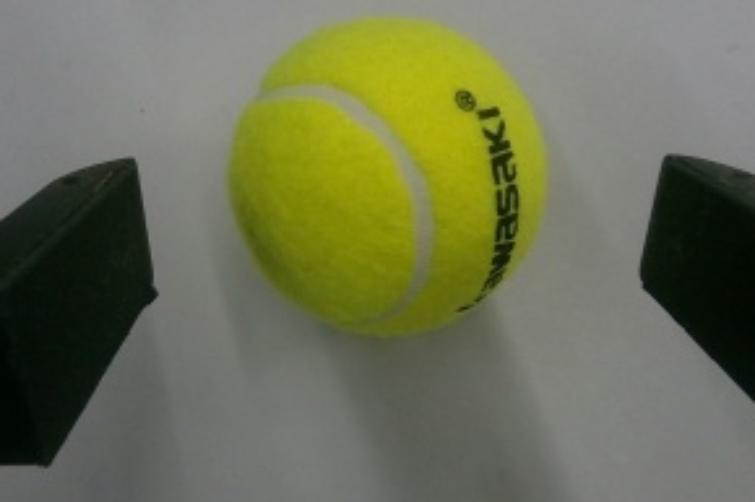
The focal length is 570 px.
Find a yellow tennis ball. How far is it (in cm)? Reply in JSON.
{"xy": [391, 178], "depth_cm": 9.4}
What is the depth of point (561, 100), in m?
0.173
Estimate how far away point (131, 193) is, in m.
0.090
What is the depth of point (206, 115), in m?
0.168
